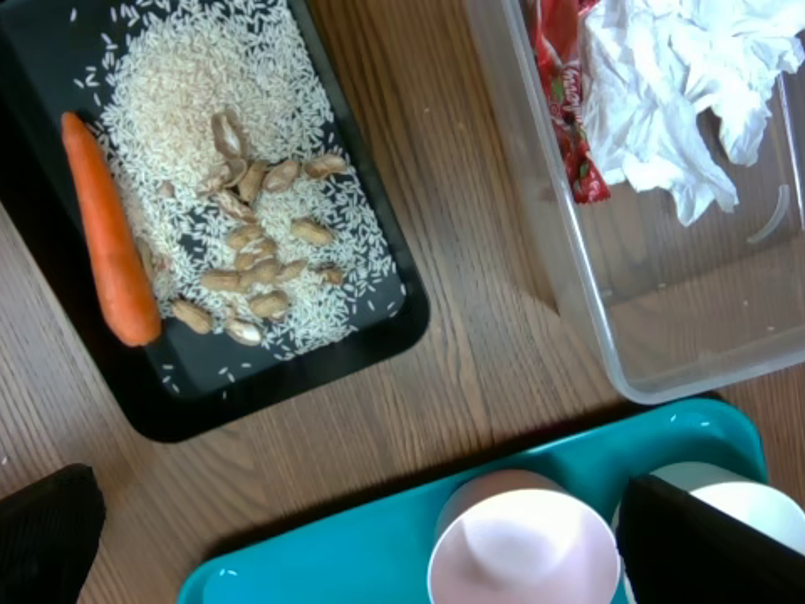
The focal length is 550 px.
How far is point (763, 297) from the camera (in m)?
0.350
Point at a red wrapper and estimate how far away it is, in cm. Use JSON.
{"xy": [549, 26], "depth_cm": 27.3}
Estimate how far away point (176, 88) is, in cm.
29.9
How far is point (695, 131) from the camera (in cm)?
29.0
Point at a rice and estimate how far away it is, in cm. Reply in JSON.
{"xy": [217, 57], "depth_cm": 29.7}
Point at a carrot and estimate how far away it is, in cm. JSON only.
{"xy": [128, 307], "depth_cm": 31.0}
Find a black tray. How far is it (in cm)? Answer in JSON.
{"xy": [9, 93], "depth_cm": 29.9}
